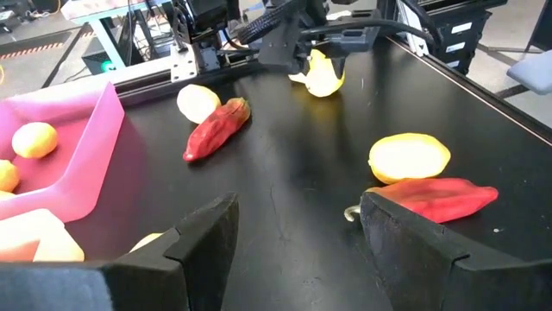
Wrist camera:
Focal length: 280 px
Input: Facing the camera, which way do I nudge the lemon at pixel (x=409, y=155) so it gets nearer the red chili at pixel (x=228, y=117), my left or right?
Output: right
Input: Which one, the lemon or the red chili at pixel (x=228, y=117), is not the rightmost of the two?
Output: the red chili
